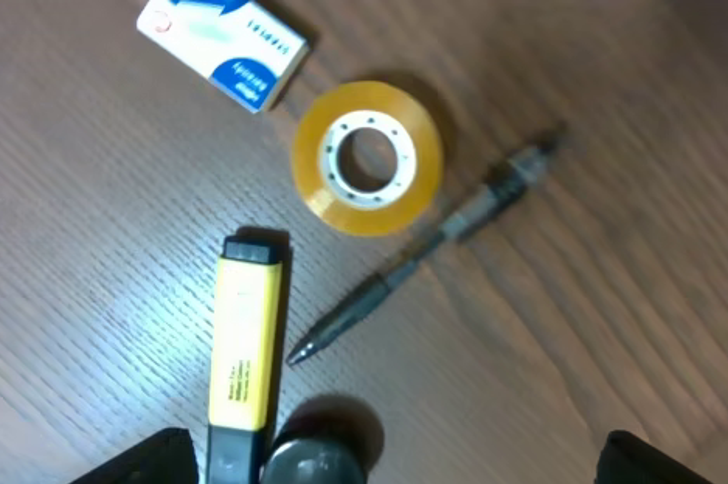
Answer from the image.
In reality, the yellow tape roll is 2.2 inches wide.
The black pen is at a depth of 7.7 inches.
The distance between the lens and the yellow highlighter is 8.0 inches.
